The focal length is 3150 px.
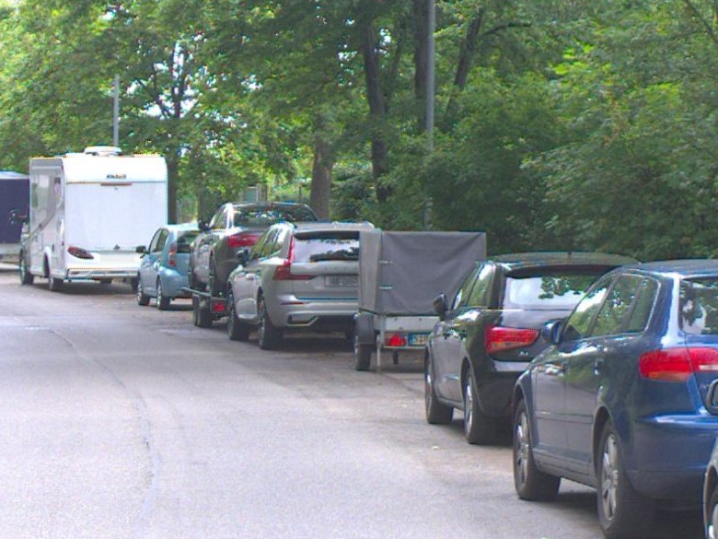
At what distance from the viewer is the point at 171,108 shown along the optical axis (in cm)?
7763

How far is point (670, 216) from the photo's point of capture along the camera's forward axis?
102ft

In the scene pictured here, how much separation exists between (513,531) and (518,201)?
23619 mm

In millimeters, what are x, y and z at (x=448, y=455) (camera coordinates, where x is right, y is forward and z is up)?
(644, 22628, -1325)

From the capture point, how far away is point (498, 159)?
40.6 metres

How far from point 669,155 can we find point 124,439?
8.71m

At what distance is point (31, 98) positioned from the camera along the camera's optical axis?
78082 millimetres

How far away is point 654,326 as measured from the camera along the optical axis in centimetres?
1580

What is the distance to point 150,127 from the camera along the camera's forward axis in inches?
2972

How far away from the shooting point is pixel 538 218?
133 ft

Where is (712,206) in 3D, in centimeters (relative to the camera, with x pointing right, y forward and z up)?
(352, 3156, 62)

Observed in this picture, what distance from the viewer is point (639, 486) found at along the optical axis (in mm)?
16021

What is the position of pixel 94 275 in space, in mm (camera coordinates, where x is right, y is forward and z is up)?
(-5389, 64128, -133)

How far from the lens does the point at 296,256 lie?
40.2 metres
